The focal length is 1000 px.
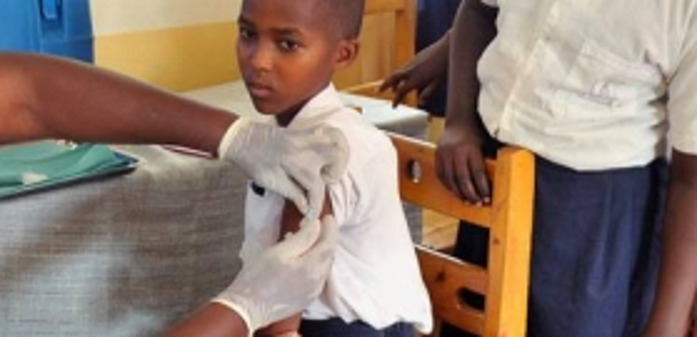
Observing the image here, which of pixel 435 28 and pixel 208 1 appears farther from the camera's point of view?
pixel 435 28

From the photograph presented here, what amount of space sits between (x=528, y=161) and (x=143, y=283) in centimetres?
66

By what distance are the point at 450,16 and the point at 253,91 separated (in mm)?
1812

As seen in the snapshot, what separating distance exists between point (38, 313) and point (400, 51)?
1.28 metres

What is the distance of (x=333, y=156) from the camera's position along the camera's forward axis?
108cm

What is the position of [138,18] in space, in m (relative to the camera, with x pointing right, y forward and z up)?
(-0.48, 2.30, 0.35)

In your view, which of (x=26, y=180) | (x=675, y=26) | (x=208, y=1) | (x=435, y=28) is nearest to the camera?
(x=675, y=26)

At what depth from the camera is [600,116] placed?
1166 mm

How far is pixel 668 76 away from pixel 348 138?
14.7 inches

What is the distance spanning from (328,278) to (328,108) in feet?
0.67

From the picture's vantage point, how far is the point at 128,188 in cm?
146

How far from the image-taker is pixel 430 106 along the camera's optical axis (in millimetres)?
1723

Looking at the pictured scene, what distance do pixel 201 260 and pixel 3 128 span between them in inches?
19.8

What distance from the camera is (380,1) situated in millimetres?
2387

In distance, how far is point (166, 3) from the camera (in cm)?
235

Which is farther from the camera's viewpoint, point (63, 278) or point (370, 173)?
point (63, 278)

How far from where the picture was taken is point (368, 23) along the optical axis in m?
2.77

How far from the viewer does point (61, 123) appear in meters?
1.14

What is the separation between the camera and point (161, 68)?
2357mm

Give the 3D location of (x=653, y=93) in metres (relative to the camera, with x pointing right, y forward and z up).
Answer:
(0.36, 1.16, 0.09)

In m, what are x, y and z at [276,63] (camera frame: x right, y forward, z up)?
(-0.09, 1.18, 0.12)

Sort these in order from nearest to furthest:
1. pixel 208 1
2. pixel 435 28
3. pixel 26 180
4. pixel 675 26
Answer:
pixel 675 26 < pixel 26 180 < pixel 208 1 < pixel 435 28

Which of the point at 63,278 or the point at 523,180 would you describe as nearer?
the point at 523,180
